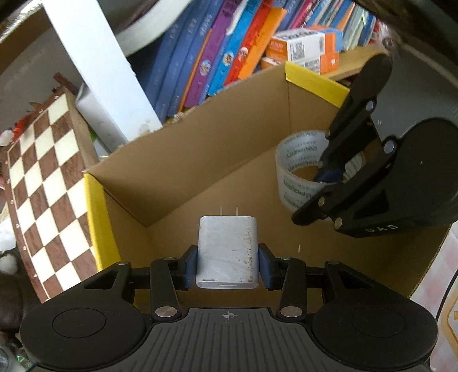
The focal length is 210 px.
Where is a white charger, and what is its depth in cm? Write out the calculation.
Location: (227, 252)
Edge pixels: (227, 215), (227, 289)
Apparent size = 289 − 215 = 74 px
Physical size ≈ 5.2 cm
Distance = focal length × physical size ÷ apparent size = 210 × 5.2 ÷ 74 = 14.8 cm
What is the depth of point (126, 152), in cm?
17.4
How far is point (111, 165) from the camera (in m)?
0.173
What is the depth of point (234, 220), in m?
0.153
